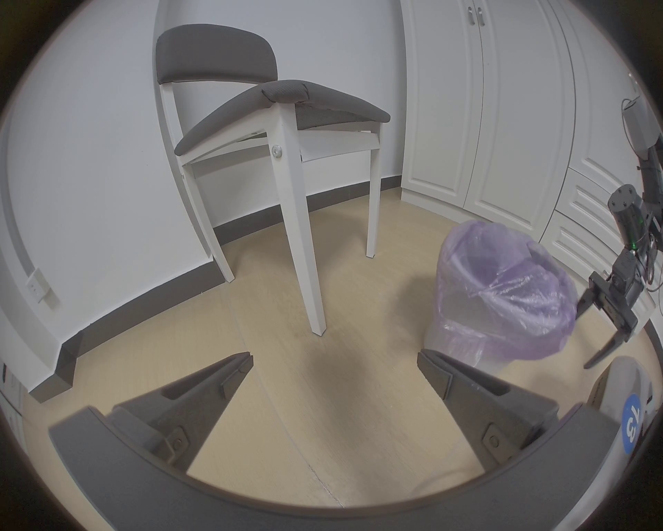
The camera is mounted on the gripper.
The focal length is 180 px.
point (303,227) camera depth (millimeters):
234
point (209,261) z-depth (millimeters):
490
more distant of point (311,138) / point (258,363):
point (258,363)
